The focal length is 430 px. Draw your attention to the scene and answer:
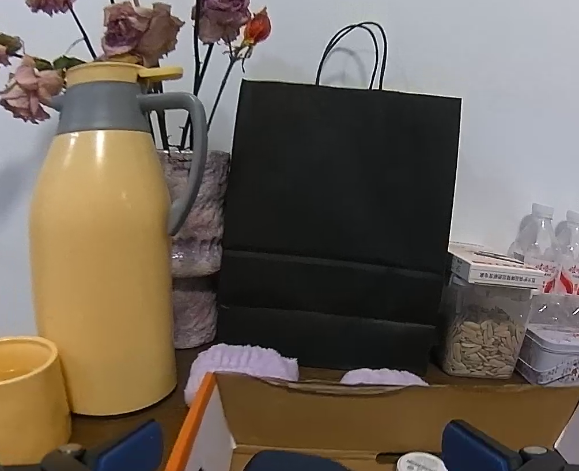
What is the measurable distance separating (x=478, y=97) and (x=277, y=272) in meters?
0.371

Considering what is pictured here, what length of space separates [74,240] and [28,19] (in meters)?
0.539

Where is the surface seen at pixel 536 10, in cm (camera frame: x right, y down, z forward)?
(36.2, -36.7, 51.1)

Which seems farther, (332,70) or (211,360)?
(332,70)

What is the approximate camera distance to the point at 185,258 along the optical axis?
0.470 meters

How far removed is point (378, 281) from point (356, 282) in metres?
0.024

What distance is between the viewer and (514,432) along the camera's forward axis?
29.7cm

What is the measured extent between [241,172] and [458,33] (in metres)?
0.368

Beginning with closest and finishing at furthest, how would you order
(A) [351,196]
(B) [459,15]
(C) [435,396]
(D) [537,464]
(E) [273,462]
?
1. (D) [537,464]
2. (E) [273,462]
3. (C) [435,396]
4. (A) [351,196]
5. (B) [459,15]

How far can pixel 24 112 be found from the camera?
1.187ft

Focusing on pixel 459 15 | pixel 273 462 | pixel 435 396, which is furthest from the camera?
pixel 459 15

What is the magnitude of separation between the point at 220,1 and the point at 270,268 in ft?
0.961

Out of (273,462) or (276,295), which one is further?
(276,295)

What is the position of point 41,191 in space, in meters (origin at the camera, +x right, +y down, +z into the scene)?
(-0.209, -0.047, 0.321)

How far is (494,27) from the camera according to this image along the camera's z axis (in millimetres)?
522

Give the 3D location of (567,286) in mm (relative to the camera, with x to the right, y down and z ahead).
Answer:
(385, 54, 504)

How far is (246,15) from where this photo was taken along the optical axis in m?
0.389

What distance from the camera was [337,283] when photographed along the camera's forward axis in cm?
47.1

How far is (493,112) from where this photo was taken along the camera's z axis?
1.770ft

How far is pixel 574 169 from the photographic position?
0.536 meters

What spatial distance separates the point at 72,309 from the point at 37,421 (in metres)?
0.097

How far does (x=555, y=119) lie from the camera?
1.739ft

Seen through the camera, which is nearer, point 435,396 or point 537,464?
point 537,464
